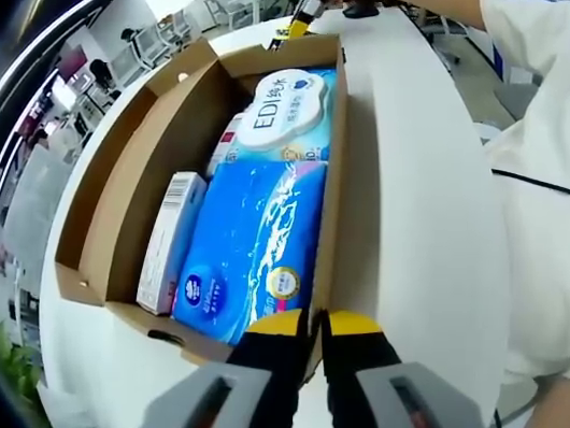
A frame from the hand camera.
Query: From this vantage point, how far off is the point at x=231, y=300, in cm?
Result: around 13.0 centimeters
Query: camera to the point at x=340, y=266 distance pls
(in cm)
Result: around 17.8 centimeters
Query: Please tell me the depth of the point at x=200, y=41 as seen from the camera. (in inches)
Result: around 8.2 inches
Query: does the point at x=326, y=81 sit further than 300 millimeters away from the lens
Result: no
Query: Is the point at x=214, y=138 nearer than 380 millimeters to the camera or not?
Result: yes
